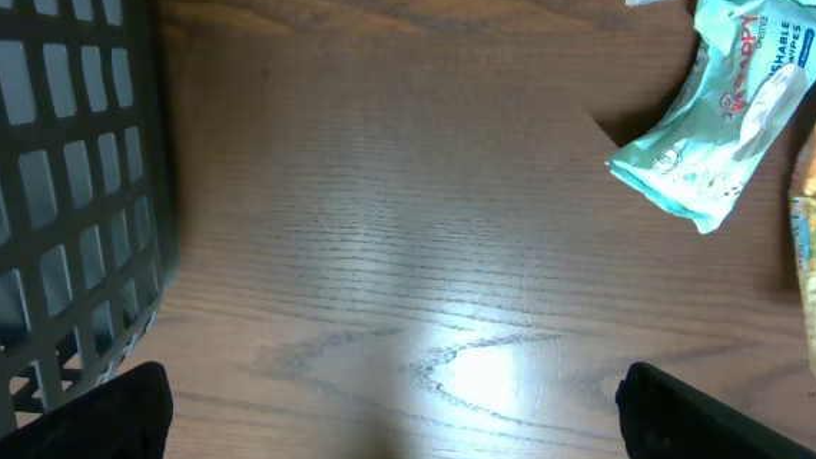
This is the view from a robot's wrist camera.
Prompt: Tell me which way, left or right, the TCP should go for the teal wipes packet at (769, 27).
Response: right

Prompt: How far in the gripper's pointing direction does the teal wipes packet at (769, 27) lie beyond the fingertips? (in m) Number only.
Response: 0.144

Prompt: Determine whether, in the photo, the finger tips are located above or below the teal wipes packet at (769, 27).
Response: below

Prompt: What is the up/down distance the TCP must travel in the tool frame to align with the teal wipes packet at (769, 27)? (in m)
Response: 0.062 up

